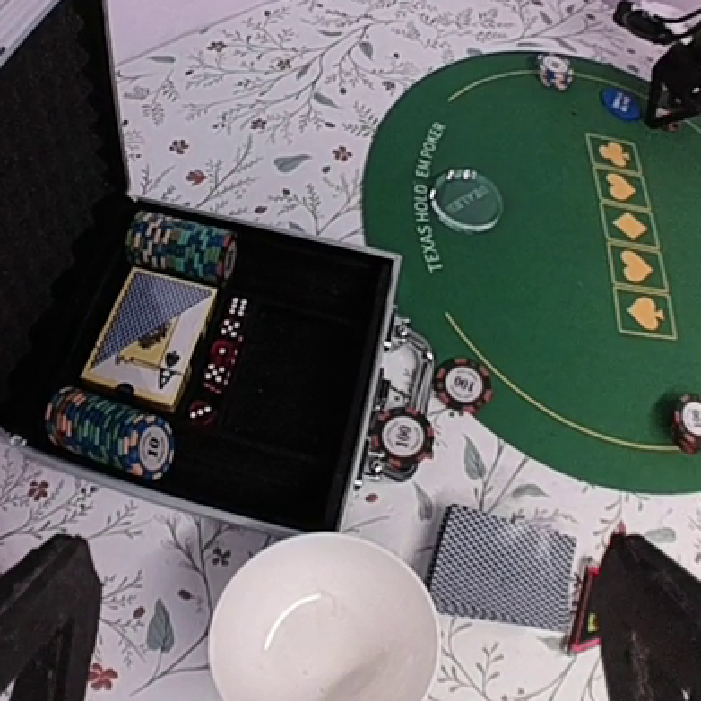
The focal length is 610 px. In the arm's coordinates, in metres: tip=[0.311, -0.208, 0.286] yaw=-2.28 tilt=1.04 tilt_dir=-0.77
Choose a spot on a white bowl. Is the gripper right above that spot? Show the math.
White bowl: at (327, 619)
Going straight down, the gripper lands at: (296, 611)
Gap right in the image ≈ 0.018 m
Gap up in the image ≈ -0.004 m
Image right, in the arm's axes = (cos(yaw), sin(yaw)) = (cos(-2.28), sin(-2.28)) = (-0.651, -0.759)
Image up, in the arm's axes = (-sin(yaw), cos(yaw)) = (0.759, -0.651)
Move = gap right * image right + gap up * image up = 0.018 * (-0.651, -0.759) + (-0.004) * (0.759, -0.651) = (-0.015, -0.011) m
New position = tip + move = (0.311, -0.208) + (-0.015, -0.011) = (0.296, -0.219) m
Length of the move = sqrt((-0.015)^2 + (-0.011)^2) = 0.019 m
Lined up (within 0.02 m)? 0.019 < 0.02, so yes
